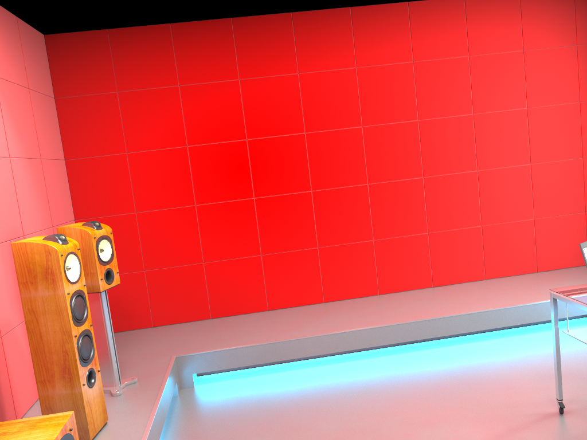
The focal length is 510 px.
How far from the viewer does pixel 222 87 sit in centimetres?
424

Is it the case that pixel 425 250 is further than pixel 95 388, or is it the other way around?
pixel 425 250

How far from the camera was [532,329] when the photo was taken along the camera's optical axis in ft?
13.1

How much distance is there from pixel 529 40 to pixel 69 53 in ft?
12.8

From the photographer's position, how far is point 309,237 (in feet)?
14.6

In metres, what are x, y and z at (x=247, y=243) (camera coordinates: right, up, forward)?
(-0.40, -0.21, 4.39)

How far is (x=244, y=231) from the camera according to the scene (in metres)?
4.38

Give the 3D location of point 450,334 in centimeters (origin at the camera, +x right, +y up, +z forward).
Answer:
(117, -86, 381)

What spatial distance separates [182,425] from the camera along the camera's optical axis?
3.12 meters

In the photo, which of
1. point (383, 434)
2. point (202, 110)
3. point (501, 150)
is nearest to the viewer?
point (383, 434)

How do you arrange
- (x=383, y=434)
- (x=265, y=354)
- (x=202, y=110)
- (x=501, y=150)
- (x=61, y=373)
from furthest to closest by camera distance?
(x=501, y=150), (x=202, y=110), (x=265, y=354), (x=383, y=434), (x=61, y=373)

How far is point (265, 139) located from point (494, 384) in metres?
2.54

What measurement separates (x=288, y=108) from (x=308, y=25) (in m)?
0.71

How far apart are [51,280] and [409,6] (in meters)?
3.55

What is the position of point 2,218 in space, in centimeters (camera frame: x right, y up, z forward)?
(-171, 1, 298)

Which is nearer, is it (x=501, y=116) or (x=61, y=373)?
(x=61, y=373)

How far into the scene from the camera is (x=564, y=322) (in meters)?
4.06

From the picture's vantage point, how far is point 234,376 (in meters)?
3.77

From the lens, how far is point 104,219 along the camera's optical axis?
4.25 m

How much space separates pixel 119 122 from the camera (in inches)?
164

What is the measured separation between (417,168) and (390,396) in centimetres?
209

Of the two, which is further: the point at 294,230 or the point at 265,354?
the point at 294,230

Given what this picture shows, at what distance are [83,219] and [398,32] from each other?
308 centimetres
